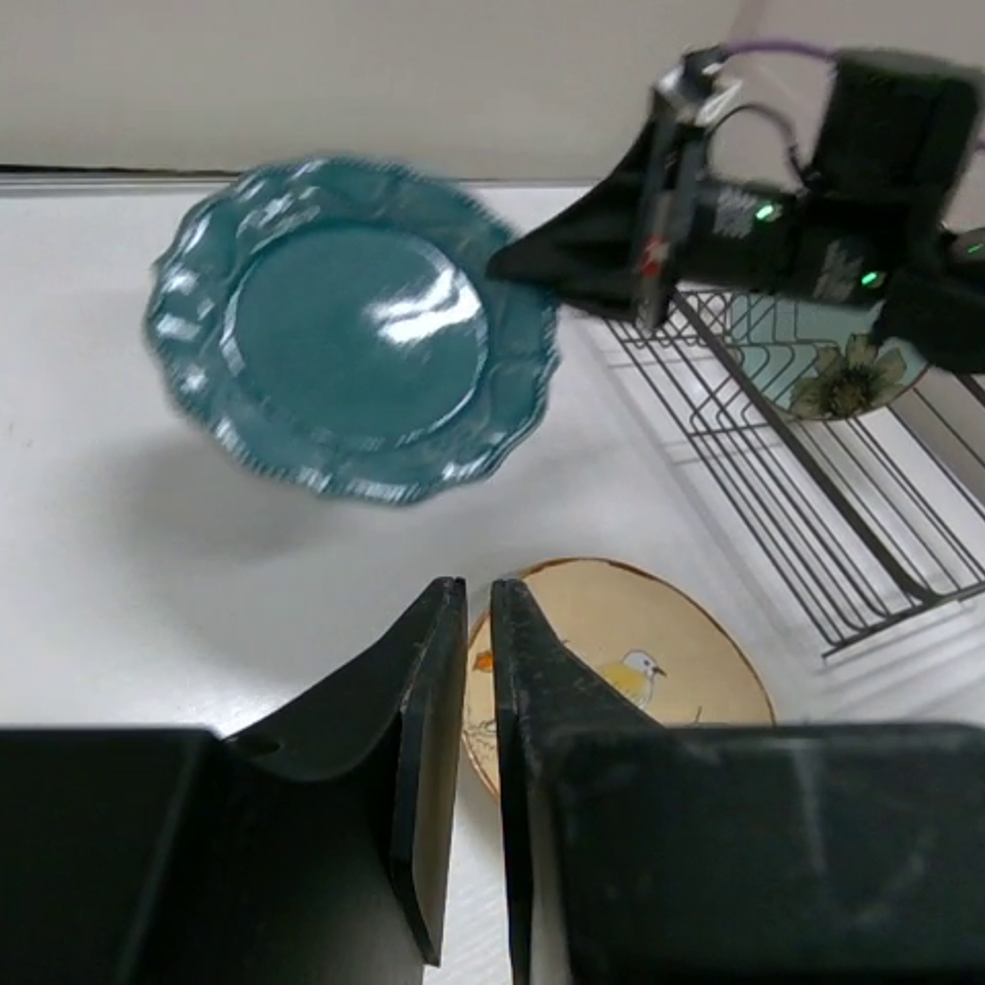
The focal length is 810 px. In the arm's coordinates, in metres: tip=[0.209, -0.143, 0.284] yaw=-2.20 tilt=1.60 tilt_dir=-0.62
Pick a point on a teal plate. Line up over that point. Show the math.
Teal plate: pixel (329, 329)
Going straight down, the gripper lands at: (291, 938)
Offset right in the image ≈ -0.039 m, after correcting for the viewing angle (in raw pixels, the point is right of the landing spot)
Offset up in the image ≈ 0.241 m
Image right, in the arm's axes = (cos(yaw), sin(yaw)) = (cos(-2.20), sin(-2.20)) = (-0.589, -0.808)
Image up, in the arm's axes = (-sin(yaw), cos(yaw)) = (0.808, -0.589)
Move = offset right × image right + offset up × image up = -0.039 × (-0.589, -0.808) + 0.241 × (0.808, -0.589) = (0.218, -0.110) m
Target = tip + move = (0.209, -0.143) + (0.218, -0.110) = (0.427, -0.253) m
Distance to move = √(0.218² + (-0.110)²) = 0.244 m
Lined up before the move (within 0.02 m)? 0.244 ≥ 0.02, so no
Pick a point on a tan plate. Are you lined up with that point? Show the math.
Tan plate: pixel (631, 624)
Going straight down, the gripper lands at: (291, 938)
Offset right in the image ≈ 0.177 m
Offset up in the image ≈ 0.188 m
Image right, in the arm's axes = (cos(yaw), sin(yaw)) = (cos(-2.20), sin(-2.20)) = (-0.589, -0.808)
Image up, in the arm's axes = (-sin(yaw), cos(yaw)) = (0.808, -0.589)
Move = offset right × image right + offset up × image up = 0.177 × (-0.589, -0.808) + 0.188 × (0.808, -0.589) = (0.048, -0.254) m
Target = tip + move = (0.209, -0.143) + (0.048, -0.254) = (0.257, -0.397) m
Distance to move = √(0.048² + (-0.254)²) = 0.258 m
Lined up (within 0.02 m)? 0.258 ≥ 0.02, so no
